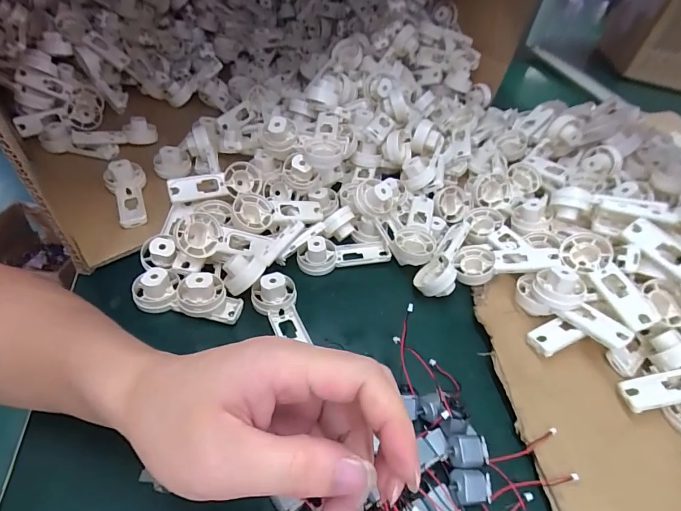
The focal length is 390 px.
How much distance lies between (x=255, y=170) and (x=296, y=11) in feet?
1.639

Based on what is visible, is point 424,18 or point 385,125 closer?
point 385,125

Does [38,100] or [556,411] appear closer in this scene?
[556,411]

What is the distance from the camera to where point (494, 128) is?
0.561 meters

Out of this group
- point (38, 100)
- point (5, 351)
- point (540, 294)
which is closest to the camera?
point (5, 351)

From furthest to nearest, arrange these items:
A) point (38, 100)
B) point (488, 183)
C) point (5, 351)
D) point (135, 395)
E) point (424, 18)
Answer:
point (424, 18) → point (38, 100) → point (488, 183) → point (5, 351) → point (135, 395)

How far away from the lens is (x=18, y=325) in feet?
0.779

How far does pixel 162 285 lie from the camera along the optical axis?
13.45 inches

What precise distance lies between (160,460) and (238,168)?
31.6cm

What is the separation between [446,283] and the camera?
358 millimetres

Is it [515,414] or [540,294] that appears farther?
[540,294]

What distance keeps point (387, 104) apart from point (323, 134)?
11.9 centimetres

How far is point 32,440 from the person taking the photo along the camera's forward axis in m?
0.261

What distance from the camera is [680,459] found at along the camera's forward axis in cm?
27.8

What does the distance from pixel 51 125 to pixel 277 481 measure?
0.511 m

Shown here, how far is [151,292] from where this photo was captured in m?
0.341

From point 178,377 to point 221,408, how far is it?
0.027 m

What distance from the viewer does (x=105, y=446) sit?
10.39 inches

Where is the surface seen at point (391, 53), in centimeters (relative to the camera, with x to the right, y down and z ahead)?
(7.6, -29.7, 58.1)

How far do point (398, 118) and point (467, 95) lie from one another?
21.6 centimetres

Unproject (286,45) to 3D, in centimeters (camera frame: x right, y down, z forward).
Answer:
(-9.4, -36.6, 68.7)

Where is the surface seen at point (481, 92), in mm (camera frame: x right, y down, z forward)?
(228, -265, 639)

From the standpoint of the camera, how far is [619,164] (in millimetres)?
443
